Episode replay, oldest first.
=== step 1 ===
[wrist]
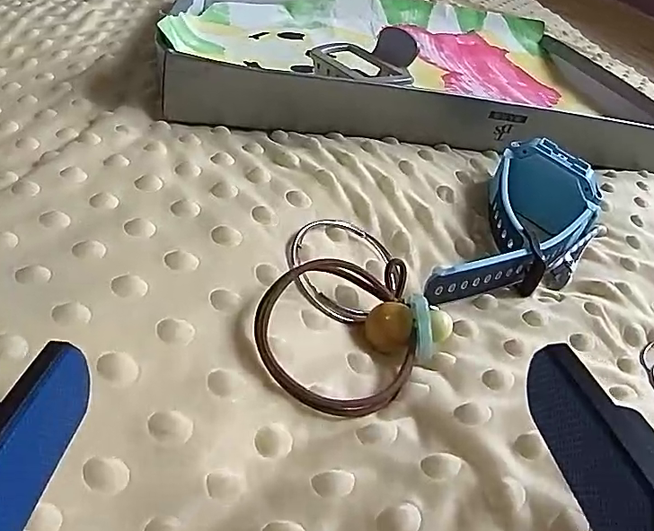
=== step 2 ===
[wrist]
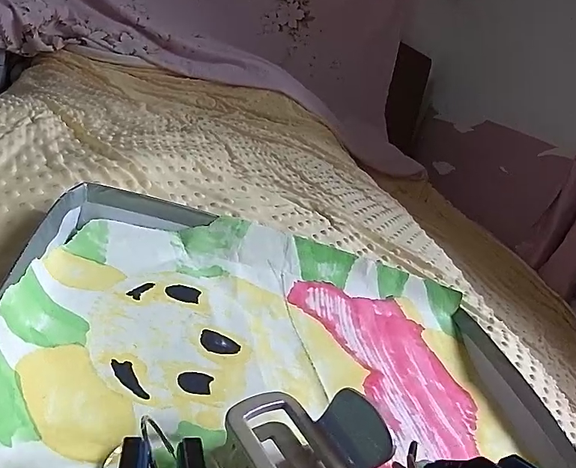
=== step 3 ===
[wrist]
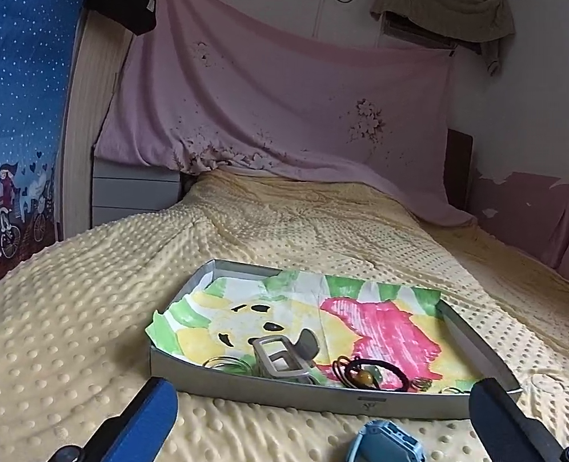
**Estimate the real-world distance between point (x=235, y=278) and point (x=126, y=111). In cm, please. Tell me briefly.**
It comes to 126.6 centimeters.

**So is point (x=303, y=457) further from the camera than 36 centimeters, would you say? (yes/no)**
no

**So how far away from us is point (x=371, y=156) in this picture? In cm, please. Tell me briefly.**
Close to 175.7 centimeters.

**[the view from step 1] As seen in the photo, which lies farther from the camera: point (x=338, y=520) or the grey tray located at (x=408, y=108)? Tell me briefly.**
The grey tray located at (x=408, y=108), it's more distant.

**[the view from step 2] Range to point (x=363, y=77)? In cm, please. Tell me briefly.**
171.5 centimeters or so.

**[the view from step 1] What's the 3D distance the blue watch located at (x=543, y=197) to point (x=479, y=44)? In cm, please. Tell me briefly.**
About 28.2 centimeters apart.

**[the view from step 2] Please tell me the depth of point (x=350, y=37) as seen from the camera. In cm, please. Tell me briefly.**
About 166.2 centimeters.

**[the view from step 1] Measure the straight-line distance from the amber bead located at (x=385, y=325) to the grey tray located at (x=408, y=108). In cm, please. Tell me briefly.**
That's roughly 13.3 centimeters.

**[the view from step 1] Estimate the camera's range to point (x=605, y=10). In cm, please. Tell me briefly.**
Around 116.2 centimeters.

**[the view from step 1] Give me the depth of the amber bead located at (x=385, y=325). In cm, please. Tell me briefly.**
Roughly 18.6 centimeters.

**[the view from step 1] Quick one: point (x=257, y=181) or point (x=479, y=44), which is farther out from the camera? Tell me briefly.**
point (x=479, y=44)

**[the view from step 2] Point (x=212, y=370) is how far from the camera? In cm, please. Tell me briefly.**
It's 21.5 centimeters away.

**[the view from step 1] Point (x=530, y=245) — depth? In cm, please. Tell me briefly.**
It's about 21.9 centimeters away.

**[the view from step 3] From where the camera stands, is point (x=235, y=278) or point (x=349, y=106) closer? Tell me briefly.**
Point (x=235, y=278) is in front.

